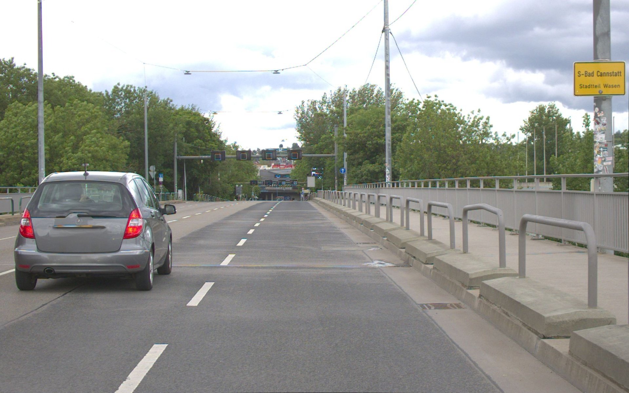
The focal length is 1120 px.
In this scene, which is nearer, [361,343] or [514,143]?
[361,343]

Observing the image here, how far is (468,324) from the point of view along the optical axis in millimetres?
11359

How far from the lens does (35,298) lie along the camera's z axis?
13.4 m

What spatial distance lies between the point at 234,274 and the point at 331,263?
2920mm

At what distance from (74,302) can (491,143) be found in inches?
2099

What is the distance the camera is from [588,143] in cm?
6487

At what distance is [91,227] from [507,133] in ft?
176

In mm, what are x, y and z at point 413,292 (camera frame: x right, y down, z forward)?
(1301, 1290, 14500)

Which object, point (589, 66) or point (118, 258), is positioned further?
point (589, 66)

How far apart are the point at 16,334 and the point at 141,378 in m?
2.60

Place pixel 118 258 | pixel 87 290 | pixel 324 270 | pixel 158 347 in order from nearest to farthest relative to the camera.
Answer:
pixel 158 347, pixel 118 258, pixel 87 290, pixel 324 270

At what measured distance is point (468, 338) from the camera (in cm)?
1052

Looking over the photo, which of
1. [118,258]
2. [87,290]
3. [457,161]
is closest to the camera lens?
[118,258]

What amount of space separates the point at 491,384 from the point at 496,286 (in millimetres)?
4011

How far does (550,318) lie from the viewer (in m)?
9.47

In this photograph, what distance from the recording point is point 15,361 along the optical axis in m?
8.98

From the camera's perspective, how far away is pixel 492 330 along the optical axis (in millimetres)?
11035

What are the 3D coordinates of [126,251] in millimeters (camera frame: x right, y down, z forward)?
(-2235, 702, 13487)

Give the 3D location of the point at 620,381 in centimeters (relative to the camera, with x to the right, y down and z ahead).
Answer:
(201, 122, 731)

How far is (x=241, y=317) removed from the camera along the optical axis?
11.8 m

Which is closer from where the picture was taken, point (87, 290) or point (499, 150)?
point (87, 290)

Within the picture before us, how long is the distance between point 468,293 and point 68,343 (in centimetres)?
552

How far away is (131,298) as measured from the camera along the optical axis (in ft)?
44.9
